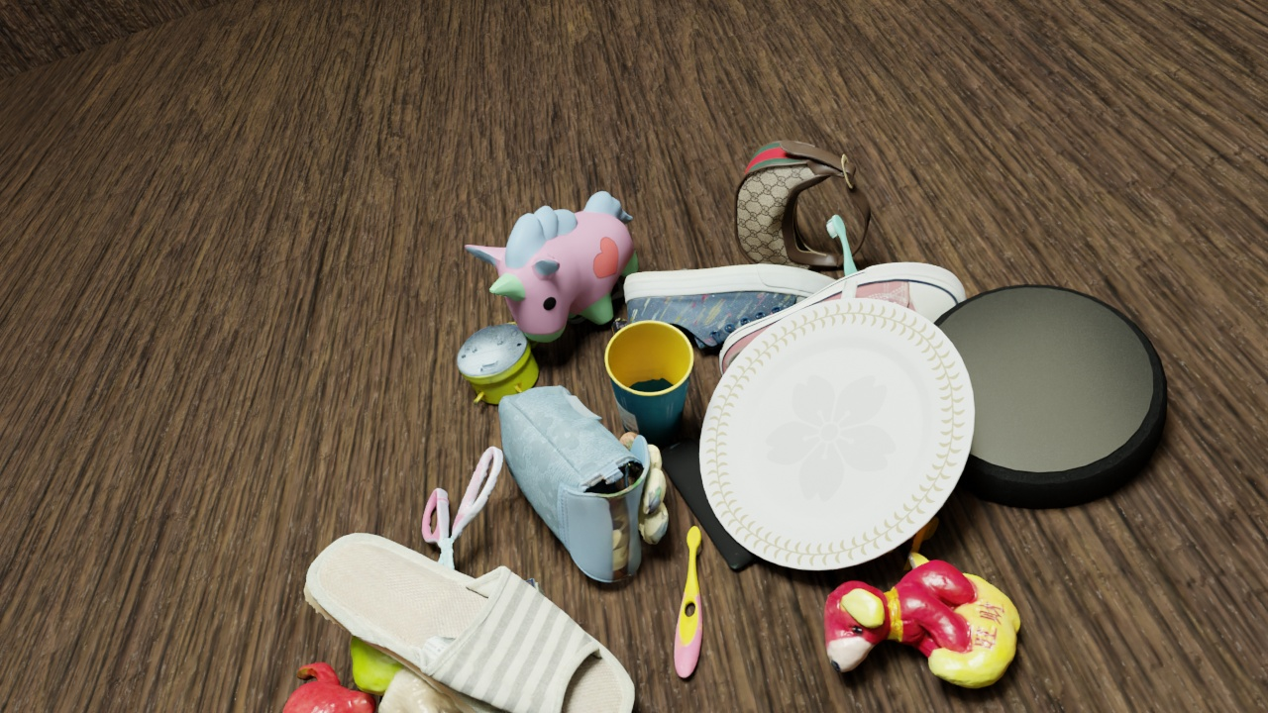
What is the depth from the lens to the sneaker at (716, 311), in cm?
94.4
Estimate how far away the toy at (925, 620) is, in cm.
66.2
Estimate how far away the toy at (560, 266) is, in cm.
99.0
